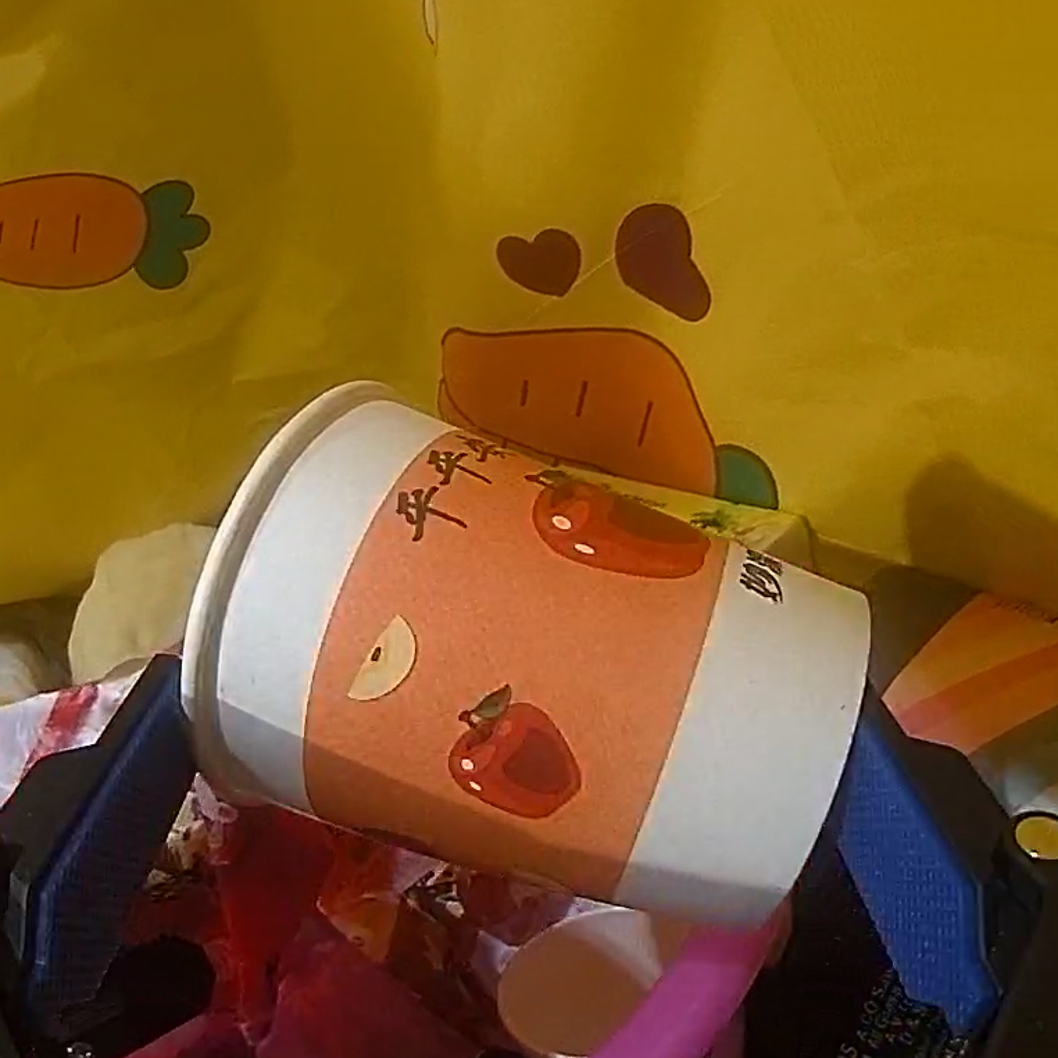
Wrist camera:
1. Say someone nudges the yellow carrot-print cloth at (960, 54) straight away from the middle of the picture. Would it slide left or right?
Right
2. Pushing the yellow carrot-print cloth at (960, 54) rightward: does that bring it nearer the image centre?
No
